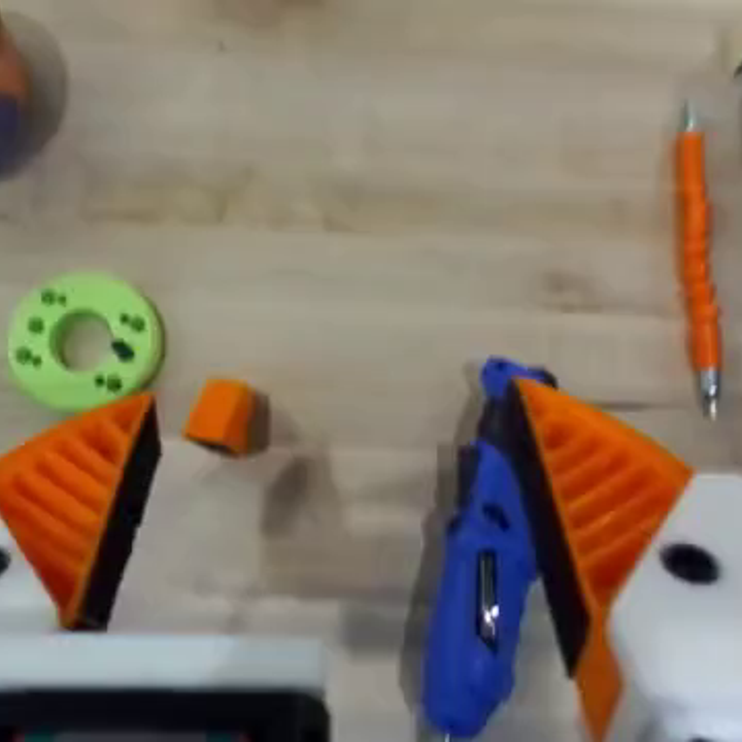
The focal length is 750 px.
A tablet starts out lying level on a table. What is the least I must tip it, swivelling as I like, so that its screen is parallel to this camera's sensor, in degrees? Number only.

13

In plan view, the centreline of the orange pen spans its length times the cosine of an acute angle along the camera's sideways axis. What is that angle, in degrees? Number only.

88

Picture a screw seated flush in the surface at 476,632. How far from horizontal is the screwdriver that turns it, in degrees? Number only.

85

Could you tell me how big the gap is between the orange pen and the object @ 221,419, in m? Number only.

0.26

